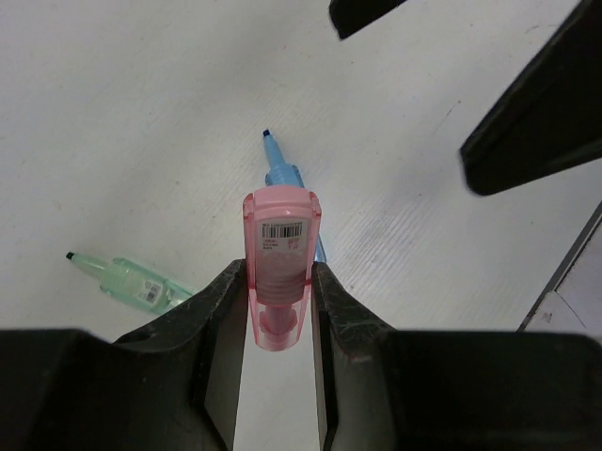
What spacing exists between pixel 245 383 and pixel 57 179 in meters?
0.209

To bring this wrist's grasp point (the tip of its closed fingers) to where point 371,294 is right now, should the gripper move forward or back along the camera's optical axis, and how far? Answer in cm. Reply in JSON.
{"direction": "forward", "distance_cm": 14.5}

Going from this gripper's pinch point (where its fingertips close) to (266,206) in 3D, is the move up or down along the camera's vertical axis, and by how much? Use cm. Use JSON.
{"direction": "up", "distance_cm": 2.4}

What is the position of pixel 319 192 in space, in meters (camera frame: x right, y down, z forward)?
(0.020, -0.030, 0.297)

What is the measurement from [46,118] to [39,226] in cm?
8.3

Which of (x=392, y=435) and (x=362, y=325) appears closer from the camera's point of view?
(x=392, y=435)

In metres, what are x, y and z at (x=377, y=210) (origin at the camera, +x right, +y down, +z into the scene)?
(0.068, -0.015, 0.301)

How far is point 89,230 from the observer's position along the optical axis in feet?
0.901

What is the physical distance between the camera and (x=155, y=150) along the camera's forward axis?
11.22 inches

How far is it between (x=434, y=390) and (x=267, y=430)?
0.285m

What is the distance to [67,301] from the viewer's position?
26.9 cm

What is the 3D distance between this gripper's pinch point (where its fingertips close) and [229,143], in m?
0.172

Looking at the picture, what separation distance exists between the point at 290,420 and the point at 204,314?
0.745 feet

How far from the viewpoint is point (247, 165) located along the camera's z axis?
11.49 inches

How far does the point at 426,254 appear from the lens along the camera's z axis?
303mm

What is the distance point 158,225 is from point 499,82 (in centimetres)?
31.5

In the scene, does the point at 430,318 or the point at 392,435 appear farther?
the point at 430,318

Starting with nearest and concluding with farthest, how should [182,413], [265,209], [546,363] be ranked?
[546,363]
[182,413]
[265,209]

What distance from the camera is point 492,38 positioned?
0.326 m

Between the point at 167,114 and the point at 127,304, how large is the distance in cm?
15.0

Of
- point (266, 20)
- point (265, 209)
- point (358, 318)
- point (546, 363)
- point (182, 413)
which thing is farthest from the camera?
point (266, 20)

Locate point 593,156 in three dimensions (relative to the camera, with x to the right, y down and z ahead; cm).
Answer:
(6.0, -1.5, 7.3)

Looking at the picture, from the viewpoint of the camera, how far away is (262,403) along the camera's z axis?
0.279 metres

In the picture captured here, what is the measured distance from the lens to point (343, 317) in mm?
89

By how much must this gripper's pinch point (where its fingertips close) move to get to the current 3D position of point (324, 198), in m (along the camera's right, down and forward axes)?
(0.030, -0.041, 0.147)

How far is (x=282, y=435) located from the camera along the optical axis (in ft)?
0.913

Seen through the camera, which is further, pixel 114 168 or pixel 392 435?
pixel 114 168
